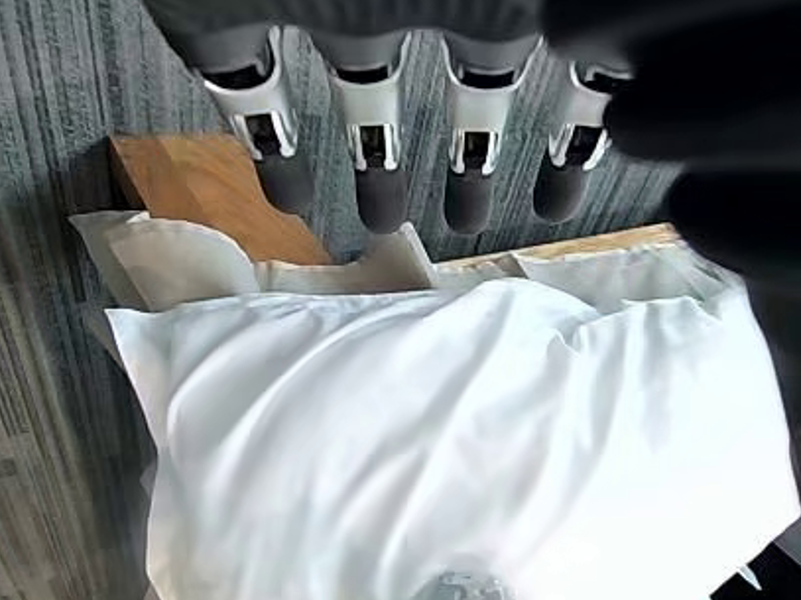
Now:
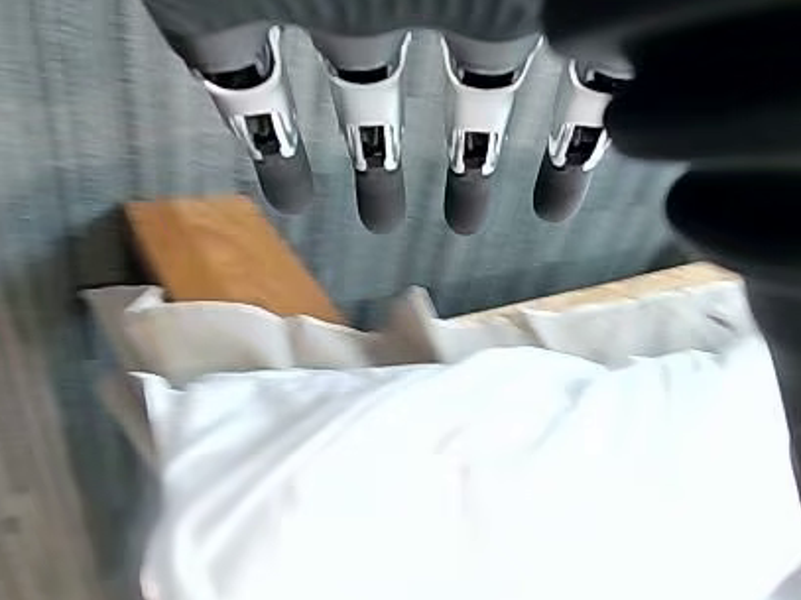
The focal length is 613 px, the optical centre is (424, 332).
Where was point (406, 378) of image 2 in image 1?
[386, 300]
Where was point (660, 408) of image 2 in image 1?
[648, 341]
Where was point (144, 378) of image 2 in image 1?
moved
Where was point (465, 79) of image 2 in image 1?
on the gripper
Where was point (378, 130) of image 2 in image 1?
on the gripper
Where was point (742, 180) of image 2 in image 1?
on the gripper
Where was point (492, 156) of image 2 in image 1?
on the gripper
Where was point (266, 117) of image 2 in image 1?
on the gripper
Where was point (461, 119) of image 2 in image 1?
on the gripper
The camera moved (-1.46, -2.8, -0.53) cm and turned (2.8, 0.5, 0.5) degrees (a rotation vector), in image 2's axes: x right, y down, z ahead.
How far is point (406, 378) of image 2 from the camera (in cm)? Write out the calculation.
Match in image 1: (386, 300)
Lens distortion: small
Without the rotation = (386, 300) rotated by (-2.8, -0.5, -0.5) degrees = (381, 330)
Disparity in y = 330 - 378 = -48 px
Pixels from centre = 330 - 332 = -2 px
Depth = (focal length * move down - pixels from centre * move ahead) / disparity = (613 * (-2.8) - (-2) * (-0.53)) / (-48) = (-1716.4 - 1.06) / (-48) = -1717.46 / (-48) = 35.8 cm
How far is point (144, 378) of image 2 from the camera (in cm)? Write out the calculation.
Match in image 1: it moved, so can't triangulate
Depth: about 37.1 cm
